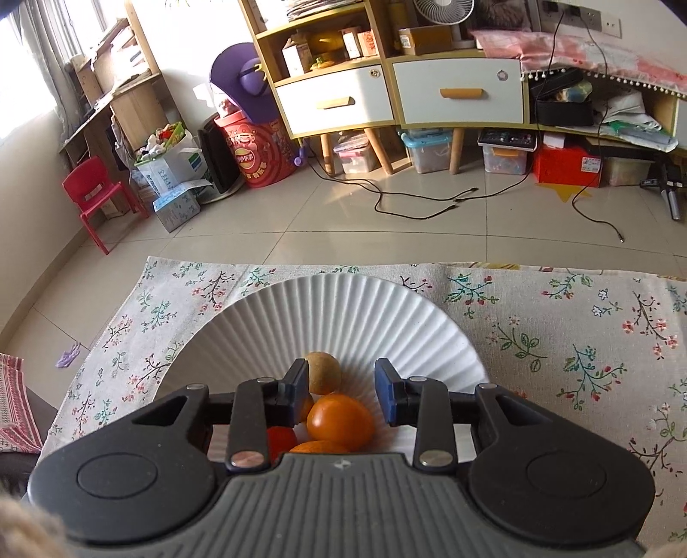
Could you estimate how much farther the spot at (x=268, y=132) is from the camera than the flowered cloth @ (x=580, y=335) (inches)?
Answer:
The spot at (x=268, y=132) is farther by 36.6 inches.
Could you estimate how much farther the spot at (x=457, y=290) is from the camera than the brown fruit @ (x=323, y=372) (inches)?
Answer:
The spot at (x=457, y=290) is farther by 2.0 inches.
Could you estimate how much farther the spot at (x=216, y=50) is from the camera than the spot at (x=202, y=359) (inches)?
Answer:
The spot at (x=216, y=50) is farther by 32.3 inches.
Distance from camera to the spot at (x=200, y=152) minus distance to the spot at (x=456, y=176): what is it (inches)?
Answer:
11.5 inches more distance.
